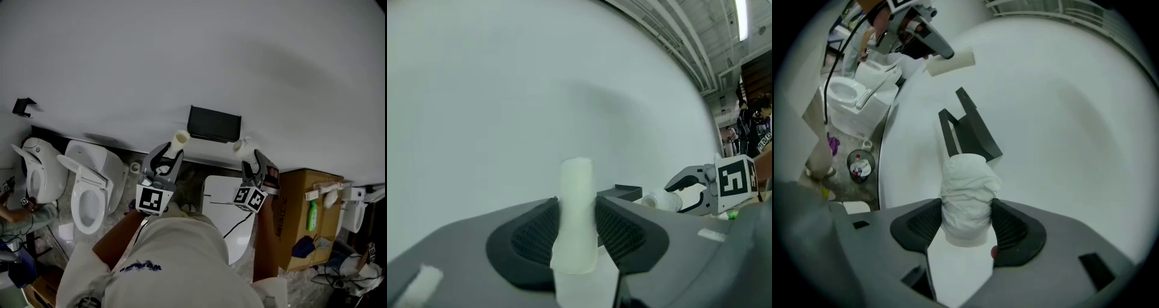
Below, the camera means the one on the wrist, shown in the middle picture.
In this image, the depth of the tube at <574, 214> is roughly 11.3 cm.
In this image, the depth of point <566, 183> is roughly 12.2 cm.
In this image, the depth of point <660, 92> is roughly 59.2 cm.
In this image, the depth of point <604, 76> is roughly 37.6 cm.
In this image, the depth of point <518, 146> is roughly 23.0 cm.
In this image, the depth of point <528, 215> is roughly 7.9 cm.
